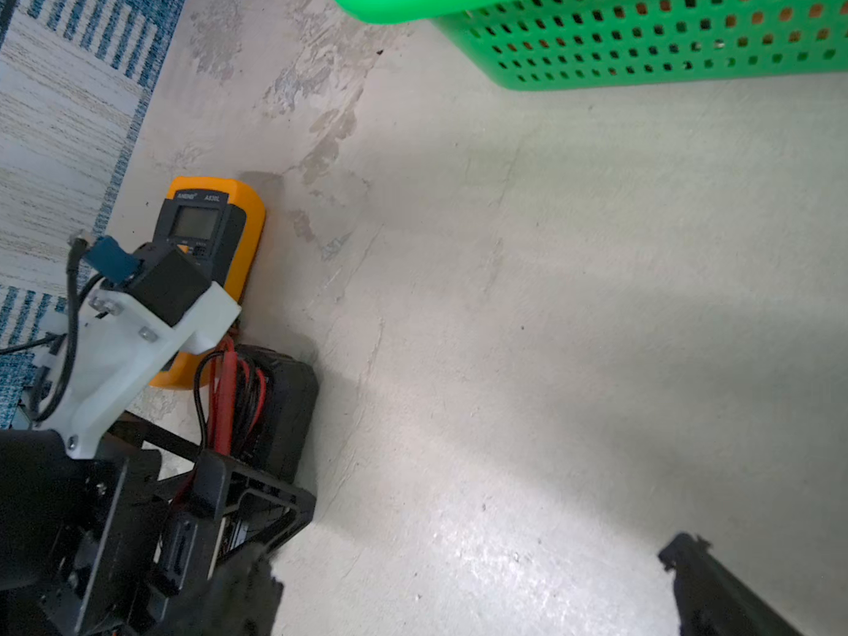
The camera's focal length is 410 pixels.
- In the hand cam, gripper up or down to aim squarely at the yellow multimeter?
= up
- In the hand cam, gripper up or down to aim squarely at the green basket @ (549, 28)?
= up
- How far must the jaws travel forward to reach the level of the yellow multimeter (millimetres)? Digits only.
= 234
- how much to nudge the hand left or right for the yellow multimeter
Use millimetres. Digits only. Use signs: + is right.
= -184
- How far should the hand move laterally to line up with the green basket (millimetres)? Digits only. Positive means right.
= 30
